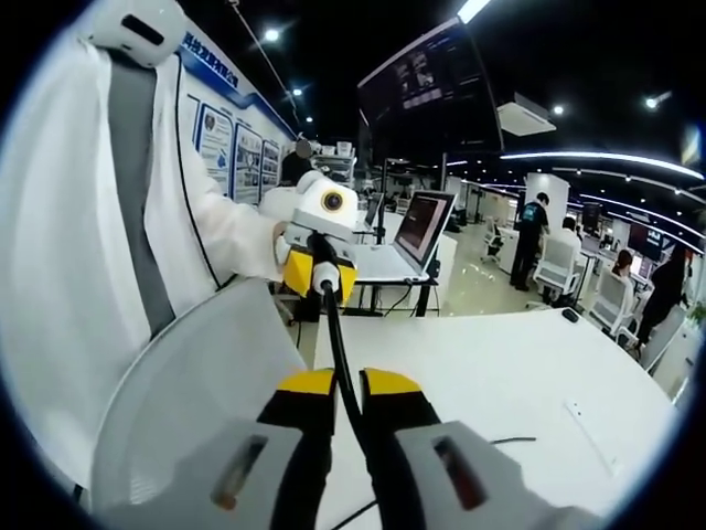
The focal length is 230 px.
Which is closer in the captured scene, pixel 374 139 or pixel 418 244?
pixel 418 244

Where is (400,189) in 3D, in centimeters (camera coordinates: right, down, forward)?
(94.7, -151.9, 439.6)

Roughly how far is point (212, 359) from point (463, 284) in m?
3.219

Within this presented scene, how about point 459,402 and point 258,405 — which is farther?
point 459,402

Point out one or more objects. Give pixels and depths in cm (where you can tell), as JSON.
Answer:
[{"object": "laptop", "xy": [419, 234], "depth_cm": 69.7}, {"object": "gland", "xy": [325, 284], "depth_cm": 18.3}, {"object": "cable", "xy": [334, 342]}]

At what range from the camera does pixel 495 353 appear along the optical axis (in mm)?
510

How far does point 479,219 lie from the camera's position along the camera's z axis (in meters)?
4.816

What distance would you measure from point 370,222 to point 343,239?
51.59 inches

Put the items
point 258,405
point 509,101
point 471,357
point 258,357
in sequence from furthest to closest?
point 509,101
point 471,357
point 258,357
point 258,405

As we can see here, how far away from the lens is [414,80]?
0.486 m

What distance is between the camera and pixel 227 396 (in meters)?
0.232

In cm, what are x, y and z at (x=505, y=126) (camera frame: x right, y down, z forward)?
(221.3, -202.0, 237.8)

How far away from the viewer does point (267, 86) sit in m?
2.336

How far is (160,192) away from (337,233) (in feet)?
0.750

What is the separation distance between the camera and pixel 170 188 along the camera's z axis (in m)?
0.214

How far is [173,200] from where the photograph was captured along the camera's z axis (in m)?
0.224

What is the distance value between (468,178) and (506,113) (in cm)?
296.9

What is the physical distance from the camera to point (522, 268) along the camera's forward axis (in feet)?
9.171
